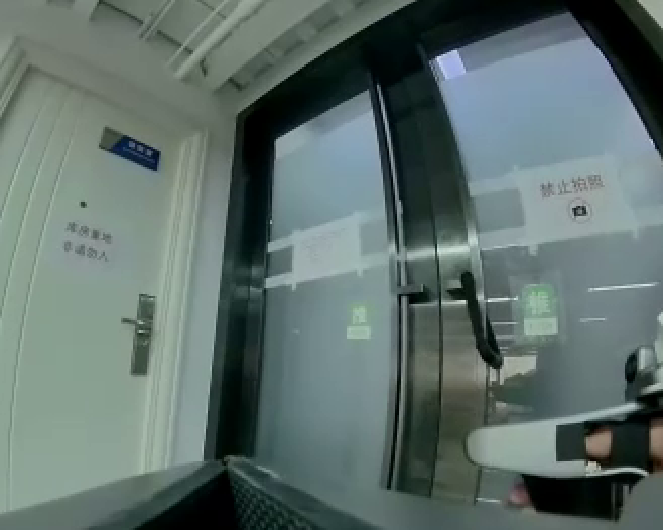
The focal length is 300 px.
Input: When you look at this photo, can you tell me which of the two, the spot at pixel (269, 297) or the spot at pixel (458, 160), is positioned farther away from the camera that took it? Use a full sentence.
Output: From the camera's viewpoint, the farther of the spot at pixel (269, 297) and the spot at pixel (458, 160) is the spot at pixel (269, 297).
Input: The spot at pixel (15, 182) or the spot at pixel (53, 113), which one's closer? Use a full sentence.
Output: Of the spot at pixel (53, 113) and the spot at pixel (15, 182), nearest the camera position is the spot at pixel (15, 182).
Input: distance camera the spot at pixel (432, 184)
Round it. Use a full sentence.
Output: The estimated depth of the spot at pixel (432, 184) from the camera is 1.11 meters.
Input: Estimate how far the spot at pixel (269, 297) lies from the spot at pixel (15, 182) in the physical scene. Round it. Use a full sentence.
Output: The spot at pixel (15, 182) and the spot at pixel (269, 297) sit about 1.16 meters from each other.
